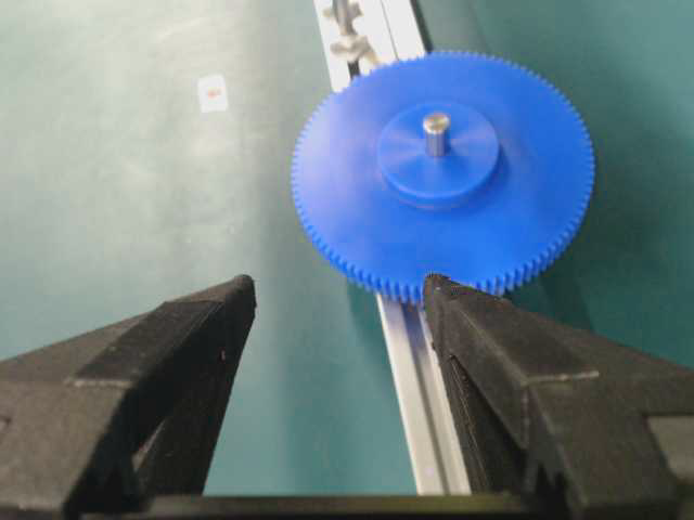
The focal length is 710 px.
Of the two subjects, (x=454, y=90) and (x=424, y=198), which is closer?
(x=424, y=198)

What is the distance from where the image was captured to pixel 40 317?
1.308 feet

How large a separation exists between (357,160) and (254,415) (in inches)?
5.38

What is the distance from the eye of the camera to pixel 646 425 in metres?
0.08

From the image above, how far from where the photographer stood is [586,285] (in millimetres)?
356

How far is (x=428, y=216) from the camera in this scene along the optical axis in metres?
0.33

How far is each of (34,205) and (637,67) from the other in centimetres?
37.5

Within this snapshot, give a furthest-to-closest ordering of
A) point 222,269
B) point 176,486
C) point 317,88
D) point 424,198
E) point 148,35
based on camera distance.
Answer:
point 148,35 > point 317,88 > point 222,269 > point 424,198 > point 176,486

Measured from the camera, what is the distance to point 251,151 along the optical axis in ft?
1.42

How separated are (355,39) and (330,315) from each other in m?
0.17

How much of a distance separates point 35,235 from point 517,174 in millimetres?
286

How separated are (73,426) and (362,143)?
0.943 ft

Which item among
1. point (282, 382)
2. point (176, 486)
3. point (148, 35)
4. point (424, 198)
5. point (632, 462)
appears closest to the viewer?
point (632, 462)

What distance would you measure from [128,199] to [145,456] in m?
0.34

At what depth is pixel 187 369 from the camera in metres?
0.11

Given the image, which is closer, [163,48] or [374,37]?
[374,37]

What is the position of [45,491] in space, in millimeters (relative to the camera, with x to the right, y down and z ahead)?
(-33, 25, 78)

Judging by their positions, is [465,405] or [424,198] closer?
[465,405]

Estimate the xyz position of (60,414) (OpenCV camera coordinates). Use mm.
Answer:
(-32, 16, 81)

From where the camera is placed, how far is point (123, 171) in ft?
1.45

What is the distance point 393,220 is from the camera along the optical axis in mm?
332

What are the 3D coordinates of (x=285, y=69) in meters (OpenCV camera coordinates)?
(-0.037, -0.131, 0.460)

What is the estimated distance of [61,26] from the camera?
51.6 cm
